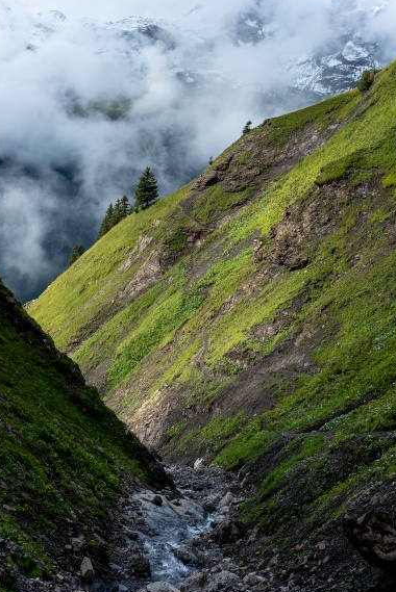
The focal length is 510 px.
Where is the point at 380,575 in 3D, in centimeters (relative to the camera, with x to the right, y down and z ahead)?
(545, 834, 1558)

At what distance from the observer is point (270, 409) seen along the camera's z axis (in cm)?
4616

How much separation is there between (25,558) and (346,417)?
71.8 feet

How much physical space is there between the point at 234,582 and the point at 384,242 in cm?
4344

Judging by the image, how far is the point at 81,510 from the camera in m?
23.2

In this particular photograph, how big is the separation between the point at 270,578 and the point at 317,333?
3389cm

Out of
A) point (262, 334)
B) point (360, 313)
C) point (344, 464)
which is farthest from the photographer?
point (262, 334)

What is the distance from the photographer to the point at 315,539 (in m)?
20.2

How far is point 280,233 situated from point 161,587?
201 ft

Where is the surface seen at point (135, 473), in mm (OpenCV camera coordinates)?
(-3988, 11456, 33510)

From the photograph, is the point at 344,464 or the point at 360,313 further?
the point at 360,313

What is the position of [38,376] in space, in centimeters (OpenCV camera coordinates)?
(-1119, 560, 3621)

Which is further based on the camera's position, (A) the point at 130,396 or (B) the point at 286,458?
(A) the point at 130,396

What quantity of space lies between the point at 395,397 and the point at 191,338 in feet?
164

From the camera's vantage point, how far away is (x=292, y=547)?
20.9 meters

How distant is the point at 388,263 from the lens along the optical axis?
49.9 meters

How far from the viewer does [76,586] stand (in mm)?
16914

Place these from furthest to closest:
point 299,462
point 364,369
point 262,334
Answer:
point 262,334 → point 364,369 → point 299,462

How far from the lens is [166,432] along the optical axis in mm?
59066

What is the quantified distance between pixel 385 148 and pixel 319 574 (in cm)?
6461

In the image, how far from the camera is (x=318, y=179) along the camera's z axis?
73.7 metres

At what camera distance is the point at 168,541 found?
25.5 meters
